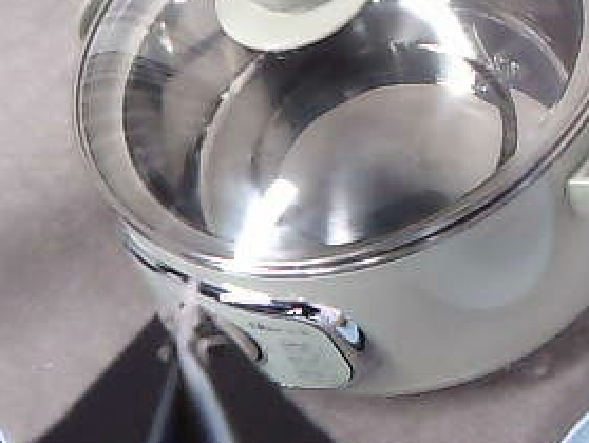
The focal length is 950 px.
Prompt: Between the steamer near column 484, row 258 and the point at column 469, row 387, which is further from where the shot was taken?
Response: the point at column 469, row 387

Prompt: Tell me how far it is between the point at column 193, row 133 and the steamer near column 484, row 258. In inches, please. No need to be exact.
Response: ~7 inches

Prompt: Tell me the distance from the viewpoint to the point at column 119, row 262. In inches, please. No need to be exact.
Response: ~22 inches

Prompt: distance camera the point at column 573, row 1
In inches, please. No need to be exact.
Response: ~16 inches

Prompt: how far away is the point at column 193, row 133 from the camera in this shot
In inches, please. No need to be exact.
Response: ~19 inches

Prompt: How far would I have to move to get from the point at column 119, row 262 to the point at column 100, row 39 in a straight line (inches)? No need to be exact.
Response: ~6 inches

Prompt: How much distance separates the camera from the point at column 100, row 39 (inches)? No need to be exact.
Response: ~18 inches

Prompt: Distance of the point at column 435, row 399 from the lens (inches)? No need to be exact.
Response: ~18 inches

